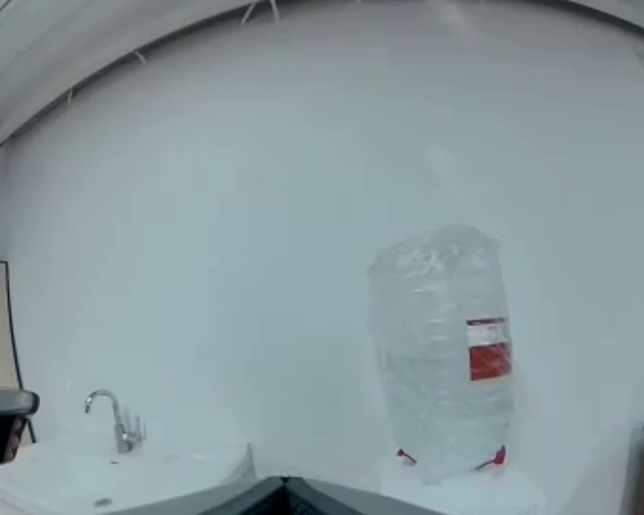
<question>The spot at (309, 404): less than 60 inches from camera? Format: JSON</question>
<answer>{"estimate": true}</answer>
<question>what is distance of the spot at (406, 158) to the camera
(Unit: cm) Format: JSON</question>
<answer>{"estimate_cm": 100.6}</answer>
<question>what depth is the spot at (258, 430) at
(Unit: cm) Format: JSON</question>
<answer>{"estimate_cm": 80.2}</answer>
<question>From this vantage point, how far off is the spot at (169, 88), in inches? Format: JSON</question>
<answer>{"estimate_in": 49.8}</answer>
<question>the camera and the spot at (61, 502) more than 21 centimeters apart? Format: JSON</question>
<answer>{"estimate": true}</answer>
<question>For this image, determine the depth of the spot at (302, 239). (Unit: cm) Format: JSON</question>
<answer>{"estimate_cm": 96.2}</answer>
